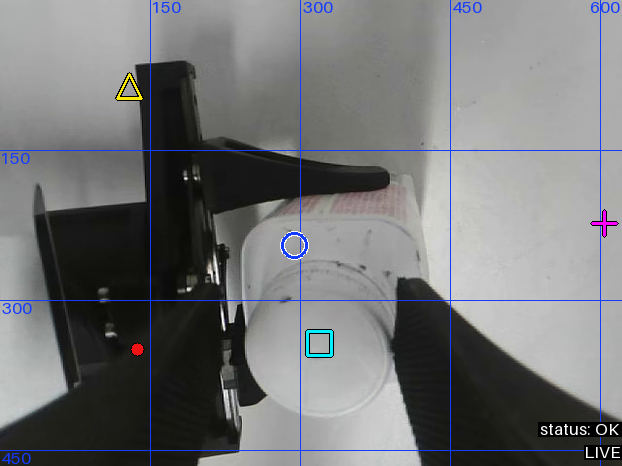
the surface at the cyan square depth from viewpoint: 0.119m.
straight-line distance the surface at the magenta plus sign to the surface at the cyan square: 0.173m.
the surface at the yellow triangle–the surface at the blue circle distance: 0.151m.
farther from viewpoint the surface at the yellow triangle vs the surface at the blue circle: The surface at the yellow triangle.
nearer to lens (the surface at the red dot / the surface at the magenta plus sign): The surface at the red dot.
